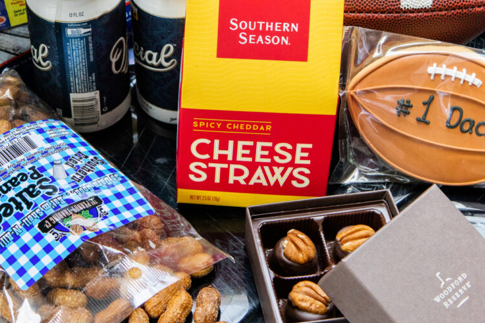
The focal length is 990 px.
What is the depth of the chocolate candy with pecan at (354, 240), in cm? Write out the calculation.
Endpoints: (334, 255), (370, 227)
Physical size ≈ 2.7 cm
Apparent size = sqrt((370 - 334)^2 + (255 - 227)^2) = 46 px
Distance = focal length * physical size / apparent size = 990 * 2.7 / 46 = 58.1 cm
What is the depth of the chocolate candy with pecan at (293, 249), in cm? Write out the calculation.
Endpoints: (270, 259), (317, 259)
Physical size ≈ 2.7 cm
Apparent size = 317 - 270 = 47 px
Distance = focal length * physical size / apparent size = 990 * 2.7 / 47 = 56.9 cm
